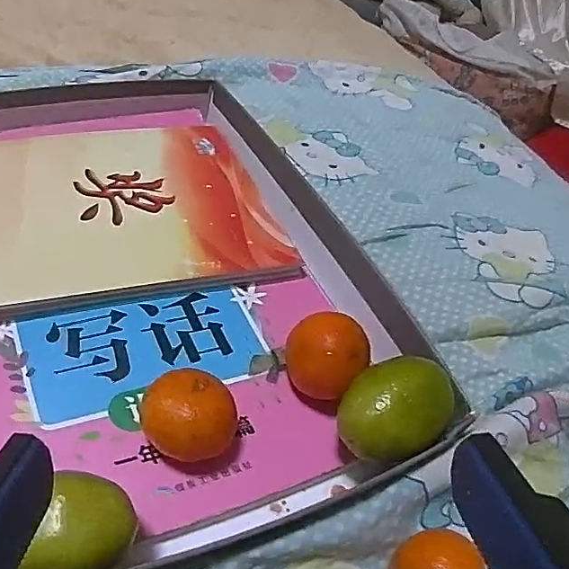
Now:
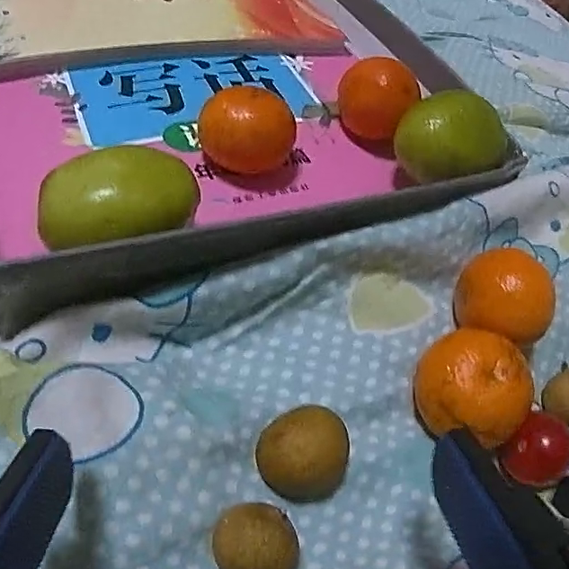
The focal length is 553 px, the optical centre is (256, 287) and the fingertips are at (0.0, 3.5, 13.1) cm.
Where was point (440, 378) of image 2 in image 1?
out of view
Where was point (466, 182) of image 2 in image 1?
[404, 466]
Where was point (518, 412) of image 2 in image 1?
out of view
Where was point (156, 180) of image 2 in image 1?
[97, 517]
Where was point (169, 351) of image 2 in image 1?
out of view
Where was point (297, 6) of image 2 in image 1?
[252, 218]
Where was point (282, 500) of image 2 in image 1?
out of view
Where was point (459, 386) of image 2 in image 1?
out of view
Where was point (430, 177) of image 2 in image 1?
[369, 458]
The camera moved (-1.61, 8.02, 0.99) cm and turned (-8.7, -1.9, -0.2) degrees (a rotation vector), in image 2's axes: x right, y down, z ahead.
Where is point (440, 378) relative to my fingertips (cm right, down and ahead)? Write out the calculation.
Same point in image 1: out of view, so can't triangulate
Depth by eye ≈ 16.5 cm
Right of the camera ≈ 5.8 cm
Down from the camera ≈ 2.9 cm
From the fingertips = (right, down, depth) − fingertips = (5.8, 2.9, 16.5) − (0.0, 3.5, 13.1) = (5.8, -0.6, 3.4) cm
If I closed now, would that point be between the fingertips? no
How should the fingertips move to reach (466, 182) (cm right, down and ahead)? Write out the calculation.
Same point in image 1: (404, 466)
Lens distortion: too large to triangulate
Depth by eye ≈ 20.1 cm
Right of the camera ≈ 8.1 cm
Down from the camera ≈ -4.1 cm
From the fingertips = (right, down, depth) − fingertips = (8.1, -4.1, 20.1) − (0.0, 3.5, 13.1) = (8.1, -7.6, 7.0) cm
If I closed now, would that point be between the fingertips? no
